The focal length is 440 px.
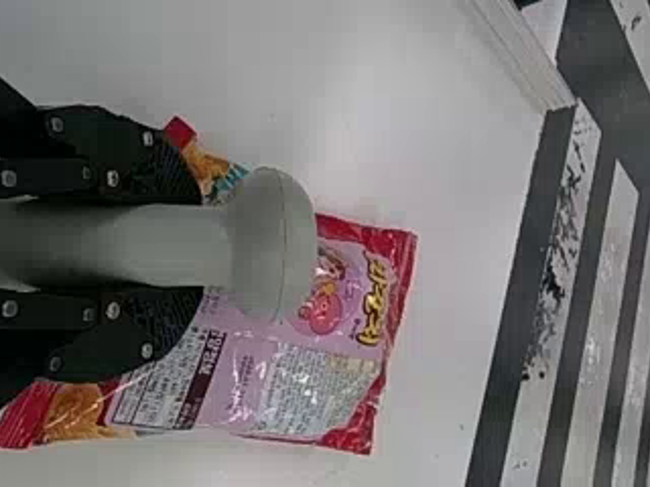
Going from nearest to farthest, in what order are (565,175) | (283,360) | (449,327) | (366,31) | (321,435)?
1. (283,360)
2. (321,435)
3. (366,31)
4. (449,327)
5. (565,175)

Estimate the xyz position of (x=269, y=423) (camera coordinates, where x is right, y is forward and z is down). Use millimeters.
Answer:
(-33, 263, 107)

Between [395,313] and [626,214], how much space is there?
3.481 metres

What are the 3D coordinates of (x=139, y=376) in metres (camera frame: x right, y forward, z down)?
(-0.090, 0.217, 0.065)

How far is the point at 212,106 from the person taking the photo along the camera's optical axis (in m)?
0.289

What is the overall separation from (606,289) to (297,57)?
318.4cm

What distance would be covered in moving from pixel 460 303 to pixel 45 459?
387 millimetres

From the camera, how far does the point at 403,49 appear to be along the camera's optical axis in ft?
1.335

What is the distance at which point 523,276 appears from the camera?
2.113 meters

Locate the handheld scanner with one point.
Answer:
[273, 244]

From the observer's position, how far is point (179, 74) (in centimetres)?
27.5

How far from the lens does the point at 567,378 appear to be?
8.228 ft

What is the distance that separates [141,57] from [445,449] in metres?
0.460

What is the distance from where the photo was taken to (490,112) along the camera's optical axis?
50.8 centimetres

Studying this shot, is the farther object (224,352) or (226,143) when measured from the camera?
(226,143)

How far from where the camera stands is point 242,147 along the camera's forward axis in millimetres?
304

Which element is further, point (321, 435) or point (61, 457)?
point (321, 435)

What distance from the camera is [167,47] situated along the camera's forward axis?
26.9 centimetres
